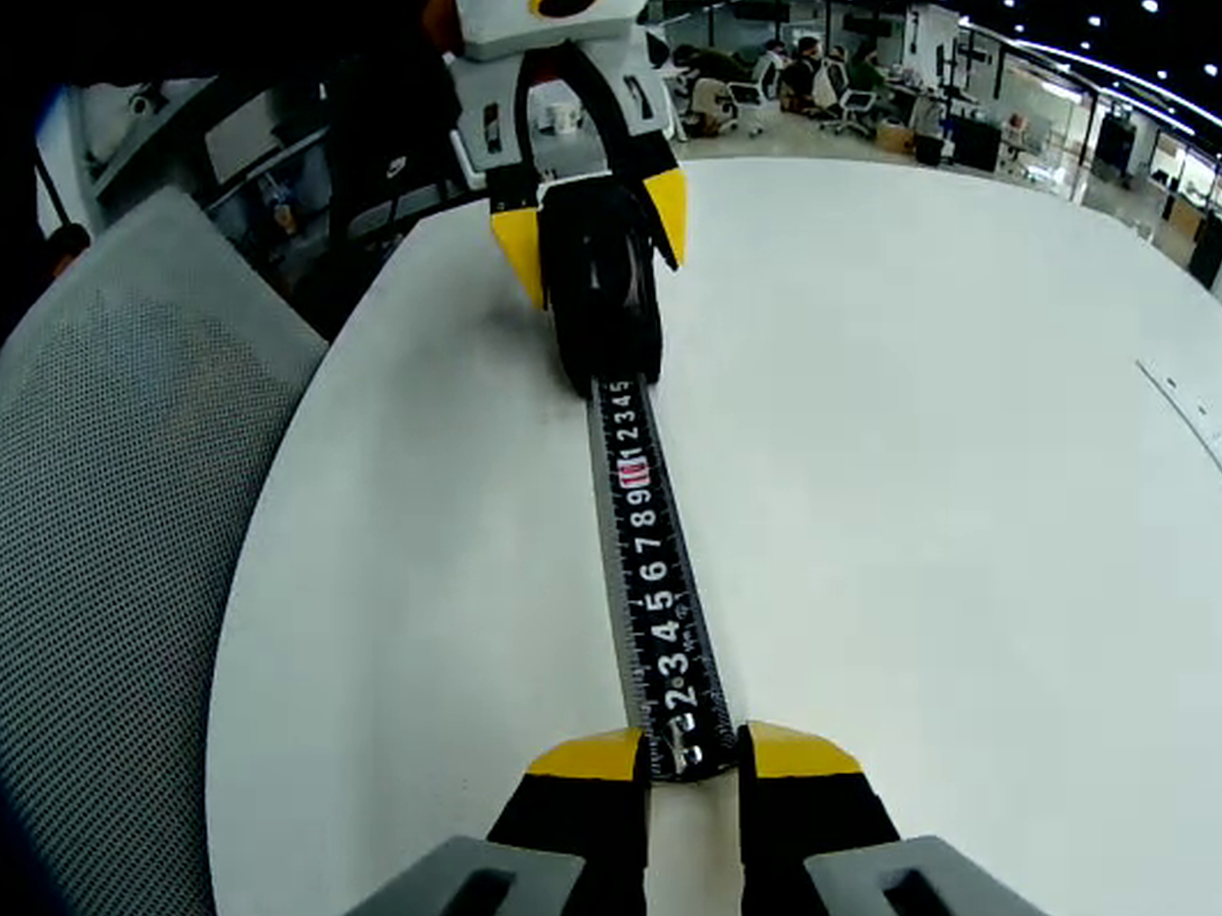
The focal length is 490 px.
1. Please report the distance between the lens and the numbered blade.
A) 7 cm B) 21 cm C) 4 cm D) 12 cm
D
2. I'm wondering whether the numbered blade is less wide than 1 cm.
A) Yes B) No
B
